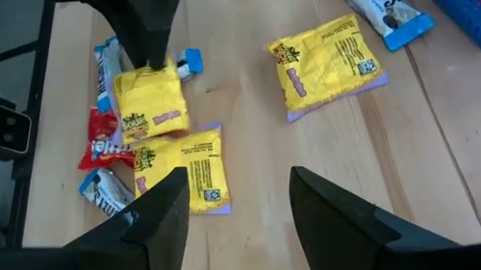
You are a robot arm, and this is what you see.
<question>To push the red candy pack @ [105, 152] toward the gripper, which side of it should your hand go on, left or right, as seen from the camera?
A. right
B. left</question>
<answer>B. left</answer>
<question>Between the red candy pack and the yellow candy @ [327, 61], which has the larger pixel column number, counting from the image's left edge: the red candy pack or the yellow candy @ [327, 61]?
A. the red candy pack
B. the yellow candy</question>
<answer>B. the yellow candy</answer>
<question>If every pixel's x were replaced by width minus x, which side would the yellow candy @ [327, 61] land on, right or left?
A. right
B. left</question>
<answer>B. left</answer>
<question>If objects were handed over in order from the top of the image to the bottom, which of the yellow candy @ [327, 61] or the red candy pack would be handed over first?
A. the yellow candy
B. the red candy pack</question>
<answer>A. the yellow candy</answer>
